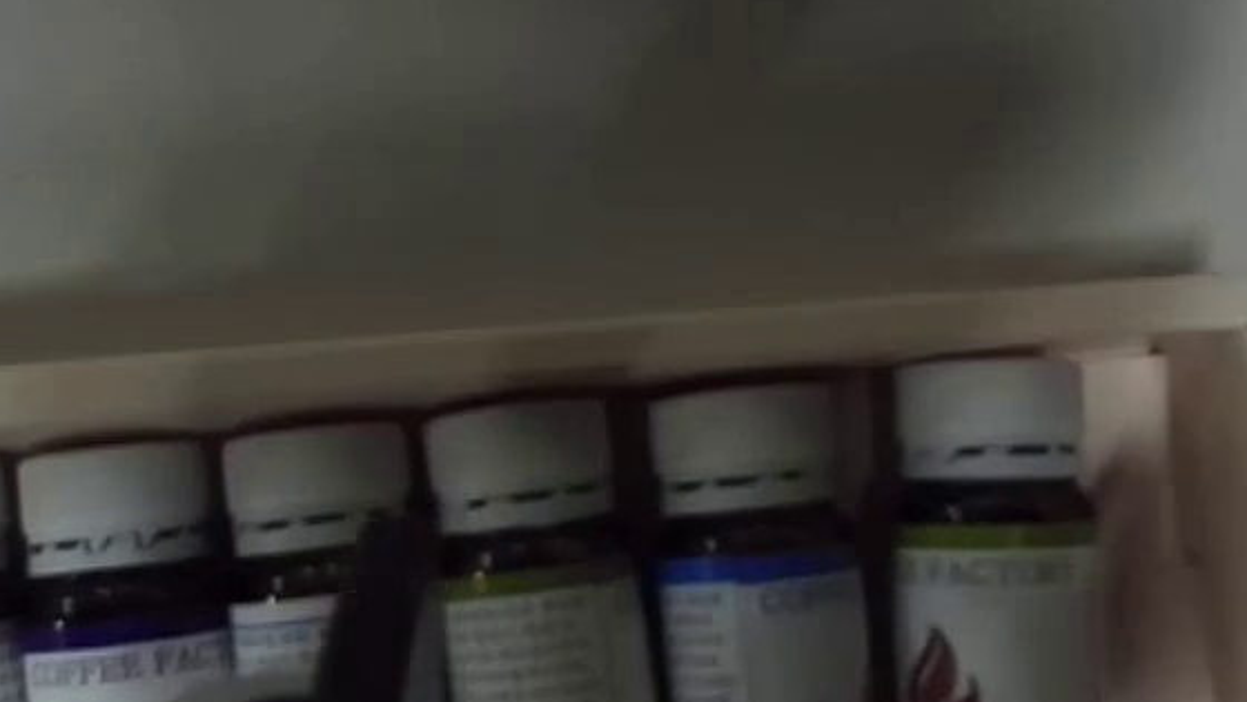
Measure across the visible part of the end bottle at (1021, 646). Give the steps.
Real size ≈ 2.5 cm
Edge pixels: (894, 648), (1107, 645)
Size in the image = √((1107 − 894)² + (648 − 645)²) = 213 px
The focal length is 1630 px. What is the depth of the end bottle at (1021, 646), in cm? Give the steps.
Depth = focal length × real size ÷ size in the image = 1630 × 2.5 ÷ 213 = 19.1 cm
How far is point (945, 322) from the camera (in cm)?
18.9
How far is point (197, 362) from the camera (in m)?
0.188
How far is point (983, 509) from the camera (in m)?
0.186
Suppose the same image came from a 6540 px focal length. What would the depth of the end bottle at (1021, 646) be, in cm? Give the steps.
Depth = focal length × real size ÷ size in the image = 6540 × 2.5 ÷ 213 = 76.8 cm
